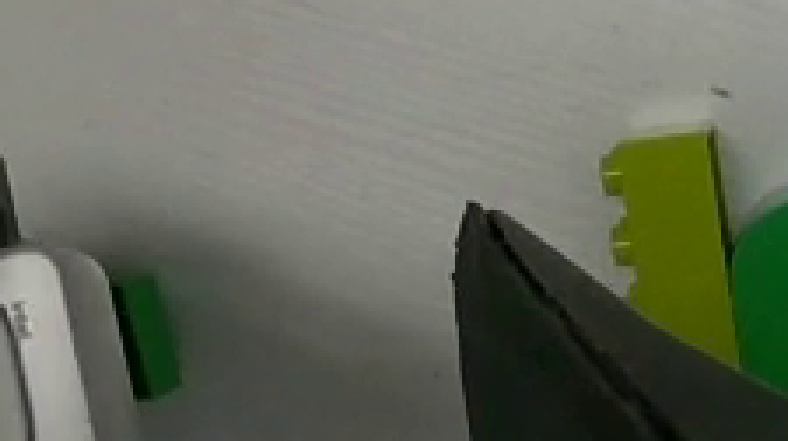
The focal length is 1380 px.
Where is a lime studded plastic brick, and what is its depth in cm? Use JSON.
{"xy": [670, 236], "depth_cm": 29.5}
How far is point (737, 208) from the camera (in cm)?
31.9
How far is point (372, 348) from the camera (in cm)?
35.3
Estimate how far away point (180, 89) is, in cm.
37.0
